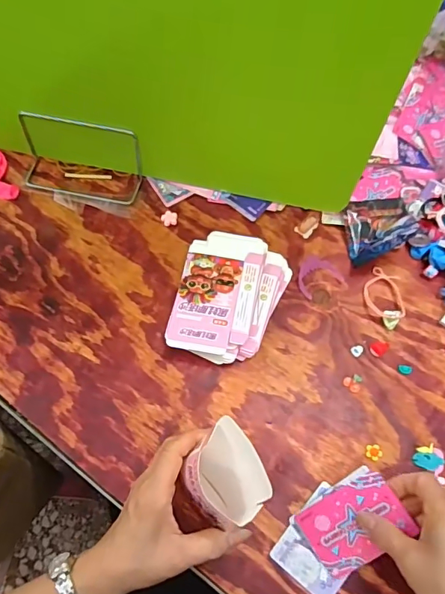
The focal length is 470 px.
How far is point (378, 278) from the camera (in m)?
0.524
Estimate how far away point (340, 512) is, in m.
0.417
